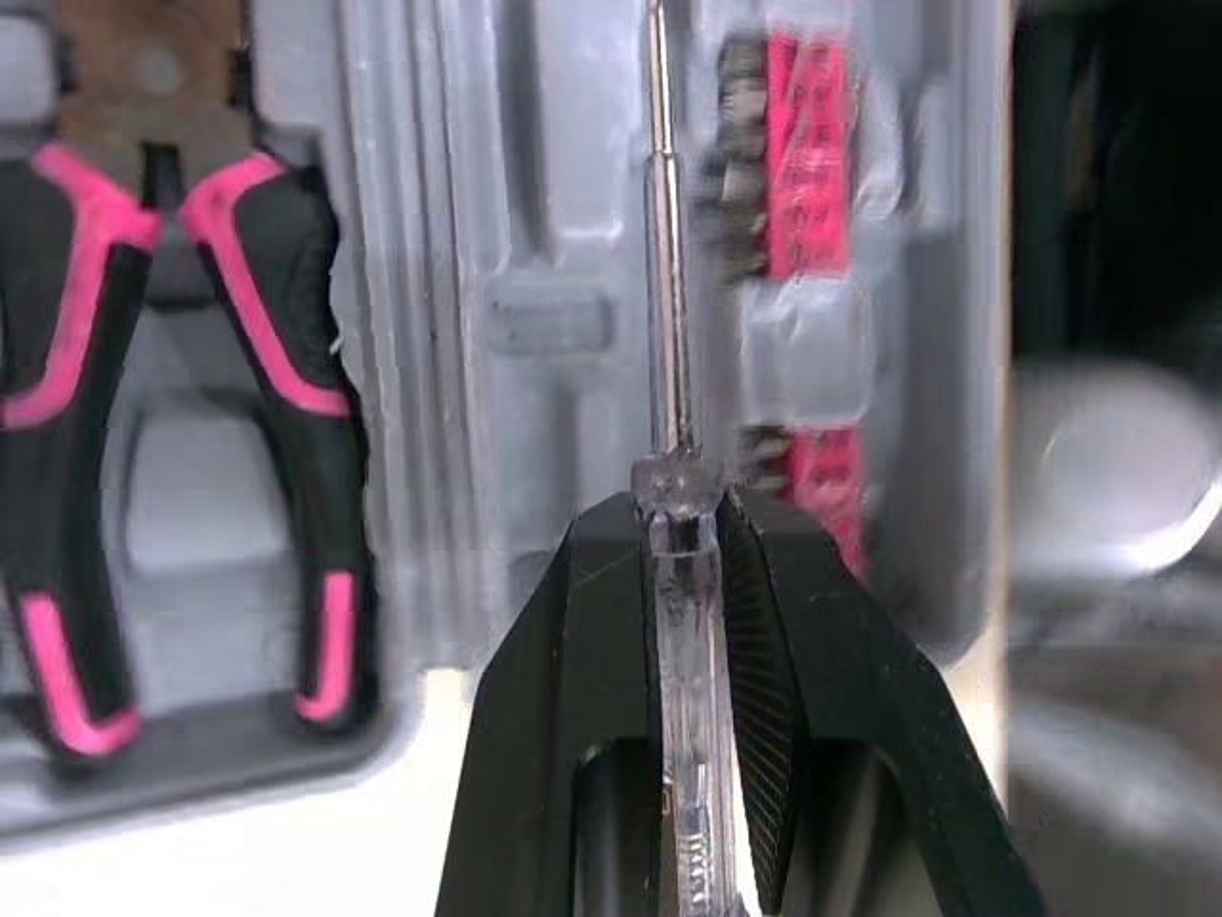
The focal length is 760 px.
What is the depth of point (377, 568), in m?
0.136
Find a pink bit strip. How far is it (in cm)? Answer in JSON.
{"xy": [107, 218], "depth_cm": 11.5}
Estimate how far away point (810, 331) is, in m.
0.158
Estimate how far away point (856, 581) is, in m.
0.072
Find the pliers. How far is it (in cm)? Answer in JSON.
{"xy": [146, 106], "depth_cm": 11.6}
